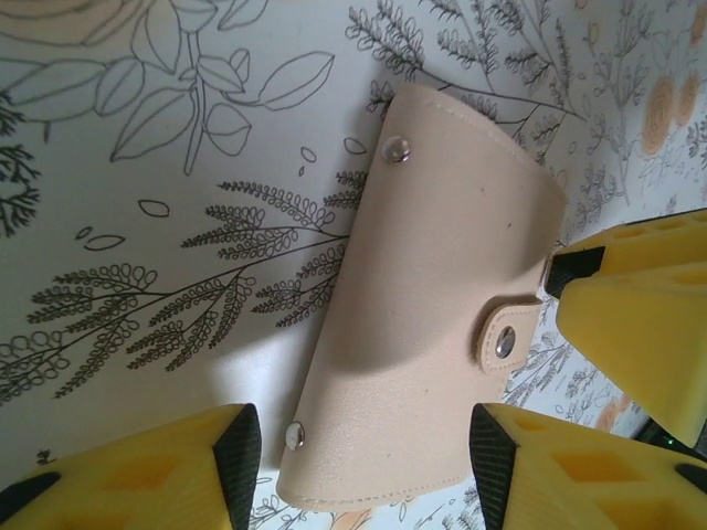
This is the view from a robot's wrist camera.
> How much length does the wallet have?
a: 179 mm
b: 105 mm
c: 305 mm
b
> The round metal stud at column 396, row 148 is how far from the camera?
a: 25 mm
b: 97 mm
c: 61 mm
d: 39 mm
b
